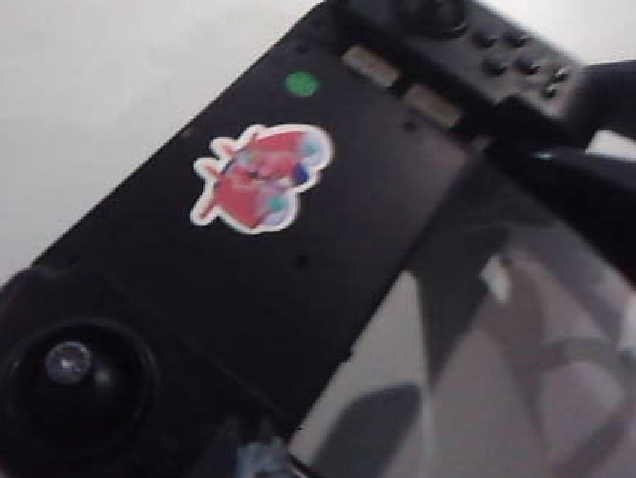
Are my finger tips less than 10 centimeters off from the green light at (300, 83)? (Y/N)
N

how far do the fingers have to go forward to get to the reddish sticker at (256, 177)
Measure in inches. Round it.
4 inches

